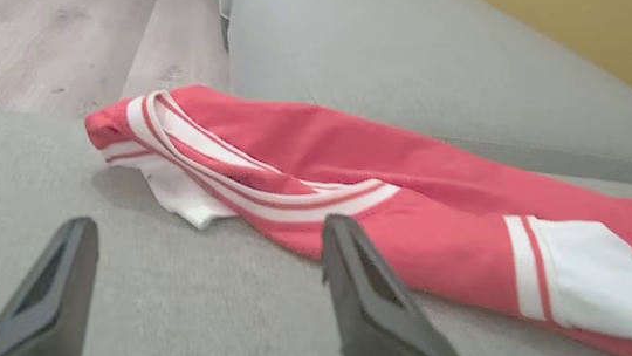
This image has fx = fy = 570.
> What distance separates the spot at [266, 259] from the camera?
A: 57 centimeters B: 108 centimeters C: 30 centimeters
C: 30 centimeters
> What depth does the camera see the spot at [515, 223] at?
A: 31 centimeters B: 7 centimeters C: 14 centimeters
A: 31 centimeters
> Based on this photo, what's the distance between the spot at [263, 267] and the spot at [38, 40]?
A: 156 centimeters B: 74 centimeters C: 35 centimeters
A: 156 centimeters
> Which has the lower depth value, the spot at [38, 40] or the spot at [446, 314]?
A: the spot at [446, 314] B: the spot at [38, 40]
A: the spot at [446, 314]
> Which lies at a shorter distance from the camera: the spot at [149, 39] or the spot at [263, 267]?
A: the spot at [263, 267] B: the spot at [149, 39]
A: the spot at [263, 267]
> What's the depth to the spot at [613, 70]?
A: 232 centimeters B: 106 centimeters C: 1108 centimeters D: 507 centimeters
B: 106 centimeters
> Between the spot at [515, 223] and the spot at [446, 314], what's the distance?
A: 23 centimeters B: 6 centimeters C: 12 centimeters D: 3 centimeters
B: 6 centimeters
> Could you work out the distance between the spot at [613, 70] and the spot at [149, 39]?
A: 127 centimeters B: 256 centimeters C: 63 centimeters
A: 127 centimeters
